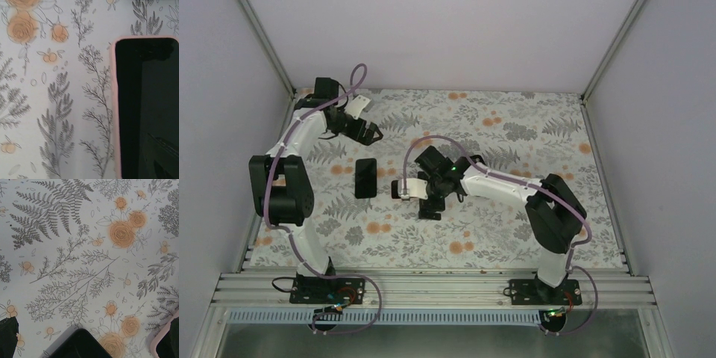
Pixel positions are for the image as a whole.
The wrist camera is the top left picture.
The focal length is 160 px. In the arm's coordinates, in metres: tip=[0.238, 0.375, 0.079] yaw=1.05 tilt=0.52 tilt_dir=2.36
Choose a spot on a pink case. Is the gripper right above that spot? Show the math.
Pink case: at (150, 100)
Going straight down, the gripper lands at: (65, 128)
Error right in the image ≈ 0.084 m
Error up in the image ≈ 0.028 m
Image right, in the arm's axes = (cos(yaw), sin(yaw)) = (cos(1.05), sin(1.05)) = (0.498, 0.867)
Image up, in the arm's axes = (-sin(yaw), cos(yaw)) = (-0.867, 0.498)
Move = error right × image right + error up × image up = 0.084 × (0.498, 0.867) + 0.028 × (-0.867, 0.498) = (0.018, 0.087) m
Target = tip + move = (0.238, 0.375) + (0.018, 0.087) = (0.256, 0.462) m
Length of the move = √(0.018² + 0.087²) = 0.089 m
Lined up (within 0.02 m)? 0.089 ≥ 0.02, so no
